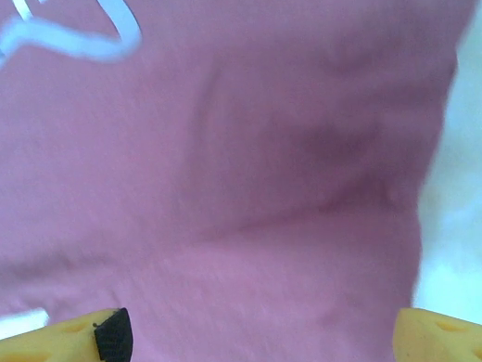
How far is the t-shirt at pixel column 269, row 194 from the end effector fingertips? (Unit: inches)
Answer:
3.1 inches
